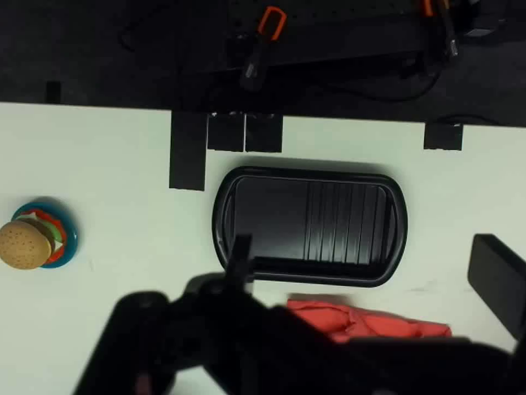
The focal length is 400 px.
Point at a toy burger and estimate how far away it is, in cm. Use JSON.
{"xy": [36, 239], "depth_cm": 52.2}
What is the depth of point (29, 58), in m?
1.289
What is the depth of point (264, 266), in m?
0.565
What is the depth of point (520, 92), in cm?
124.6
